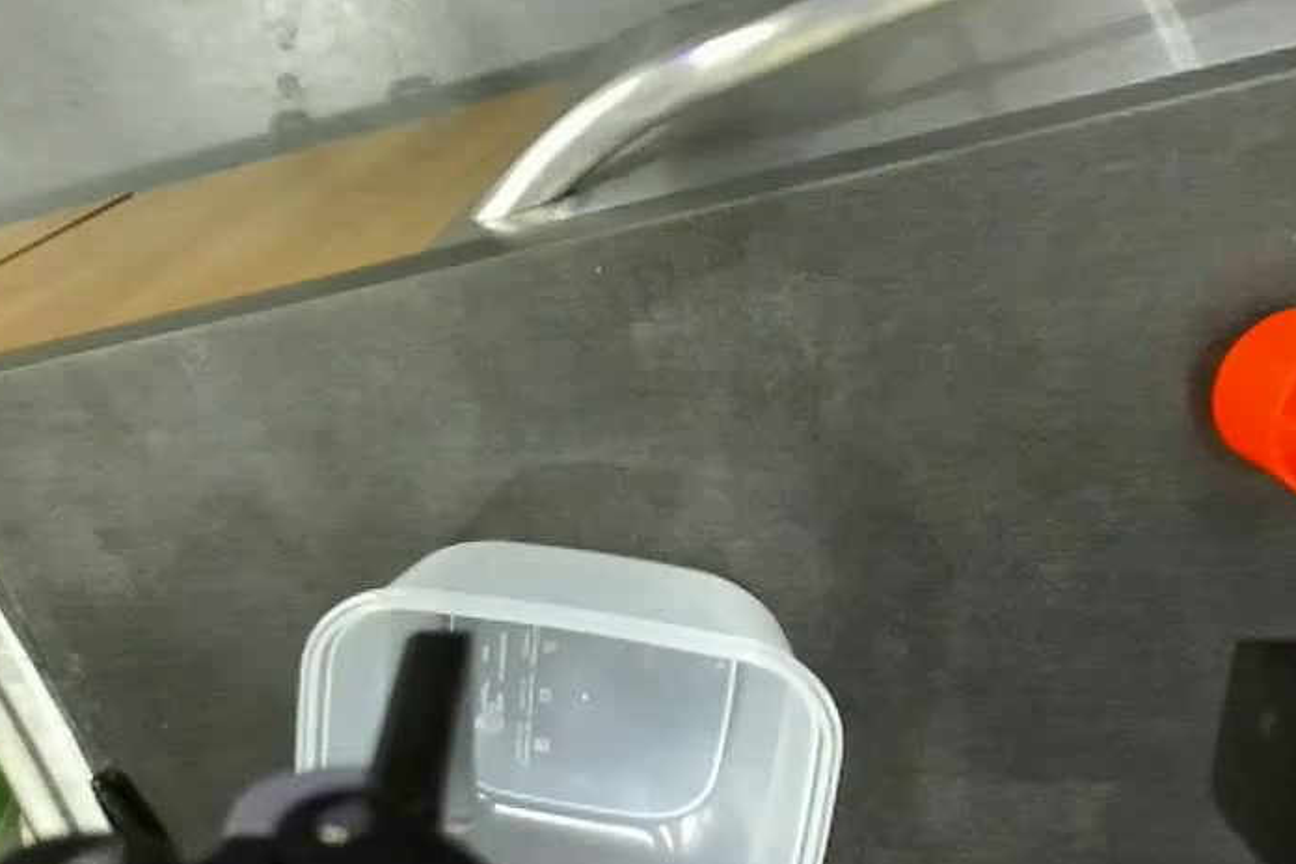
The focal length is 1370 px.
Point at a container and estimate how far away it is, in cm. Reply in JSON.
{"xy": [645, 783], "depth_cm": 53.9}
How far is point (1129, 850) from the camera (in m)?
0.53
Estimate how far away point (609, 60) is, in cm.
123.1
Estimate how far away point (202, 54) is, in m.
1.28
